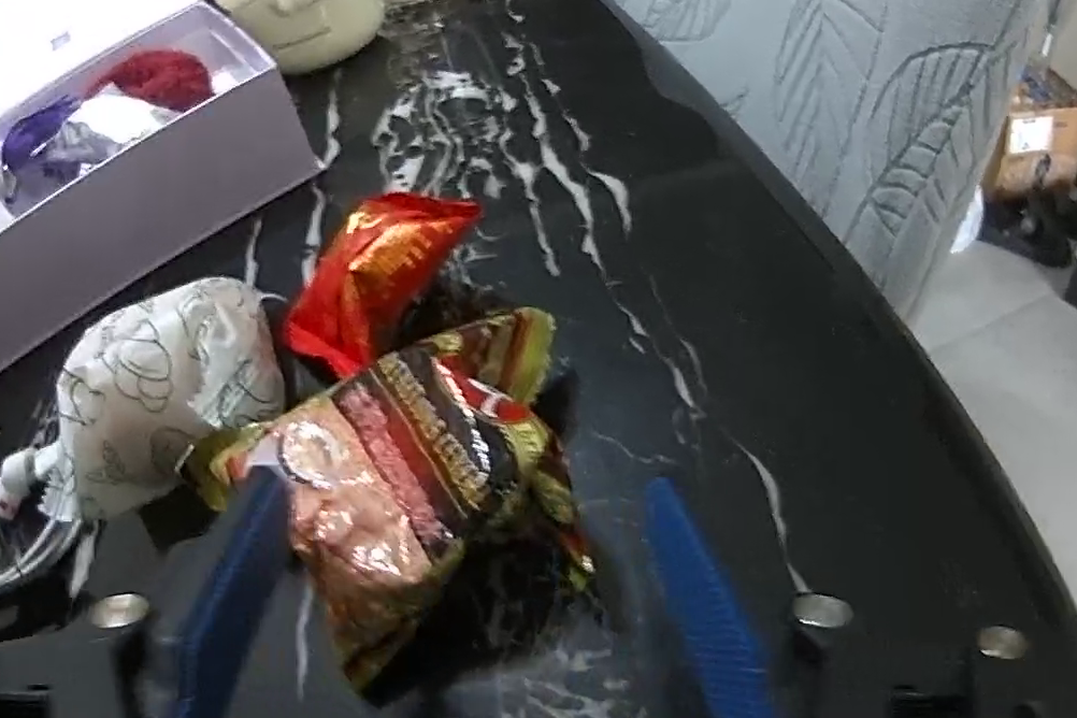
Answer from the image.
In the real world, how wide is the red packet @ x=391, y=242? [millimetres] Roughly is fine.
32 millimeters.

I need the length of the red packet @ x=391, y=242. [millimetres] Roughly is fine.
62 millimeters.

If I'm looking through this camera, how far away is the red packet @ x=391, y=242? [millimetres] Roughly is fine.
198 millimeters.

